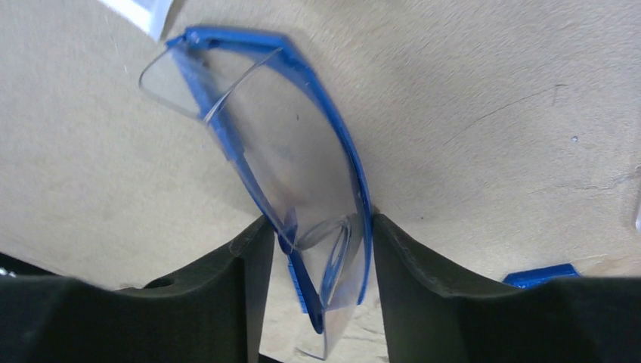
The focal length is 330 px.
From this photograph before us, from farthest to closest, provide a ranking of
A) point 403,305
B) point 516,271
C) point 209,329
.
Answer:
1. point 516,271
2. point 403,305
3. point 209,329

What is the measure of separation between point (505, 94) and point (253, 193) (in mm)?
105

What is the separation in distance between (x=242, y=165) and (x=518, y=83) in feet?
0.35

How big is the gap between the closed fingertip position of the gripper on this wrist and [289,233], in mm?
16

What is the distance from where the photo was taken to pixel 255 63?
4.32 inches

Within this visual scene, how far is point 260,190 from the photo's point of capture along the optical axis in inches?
5.59

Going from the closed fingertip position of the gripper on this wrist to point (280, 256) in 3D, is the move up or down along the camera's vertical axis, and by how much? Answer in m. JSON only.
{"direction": "down", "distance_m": 0.021}

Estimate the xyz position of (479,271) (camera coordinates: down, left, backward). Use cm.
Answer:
(4.5, -8.1, -17.3)

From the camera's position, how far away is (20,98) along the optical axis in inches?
4.71

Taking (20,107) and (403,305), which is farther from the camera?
(20,107)

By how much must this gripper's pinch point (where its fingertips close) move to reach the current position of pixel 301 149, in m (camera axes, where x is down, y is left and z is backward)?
(-0.030, 0.008, 0.020)

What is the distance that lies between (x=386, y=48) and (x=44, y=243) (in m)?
0.19

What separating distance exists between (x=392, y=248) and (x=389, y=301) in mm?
19

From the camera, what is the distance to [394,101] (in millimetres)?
117

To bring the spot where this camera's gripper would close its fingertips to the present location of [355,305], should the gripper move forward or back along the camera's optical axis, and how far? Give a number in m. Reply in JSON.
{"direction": "forward", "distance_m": 0.041}

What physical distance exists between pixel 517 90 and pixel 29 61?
0.17 meters

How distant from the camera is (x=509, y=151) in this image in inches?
5.07

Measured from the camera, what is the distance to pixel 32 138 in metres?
0.13

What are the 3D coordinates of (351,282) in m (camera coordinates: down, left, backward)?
(0.050, -0.013, -0.173)

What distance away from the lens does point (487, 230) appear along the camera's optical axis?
0.507 ft

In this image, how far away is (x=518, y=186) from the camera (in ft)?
0.46

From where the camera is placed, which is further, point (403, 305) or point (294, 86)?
point (294, 86)

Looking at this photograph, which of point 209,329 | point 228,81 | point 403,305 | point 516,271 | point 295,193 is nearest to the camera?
point 209,329

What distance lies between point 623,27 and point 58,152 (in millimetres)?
208

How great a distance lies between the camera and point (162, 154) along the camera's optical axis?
133 mm

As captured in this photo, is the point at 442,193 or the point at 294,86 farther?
the point at 442,193

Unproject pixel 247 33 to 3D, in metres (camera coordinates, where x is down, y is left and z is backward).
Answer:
(-0.049, 0.025, -0.104)
